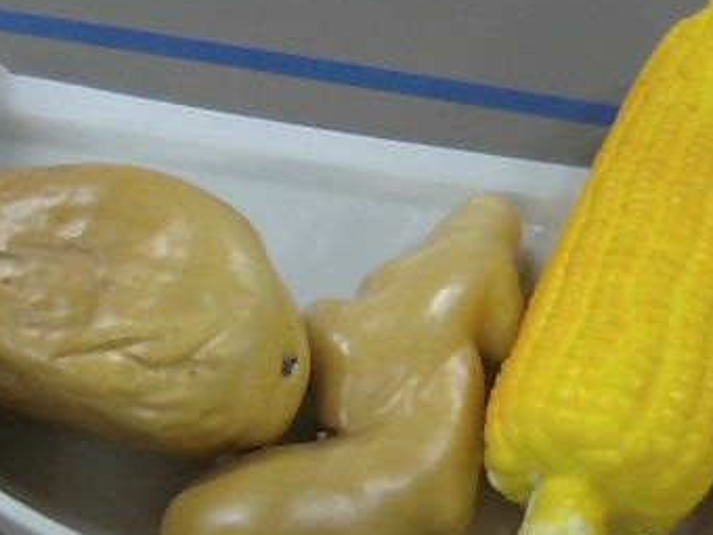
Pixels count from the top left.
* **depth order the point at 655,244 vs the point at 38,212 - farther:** The point at 655,244
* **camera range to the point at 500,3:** 338 millimetres
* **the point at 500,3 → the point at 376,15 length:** 44 millimetres
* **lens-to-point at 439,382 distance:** 212 millimetres
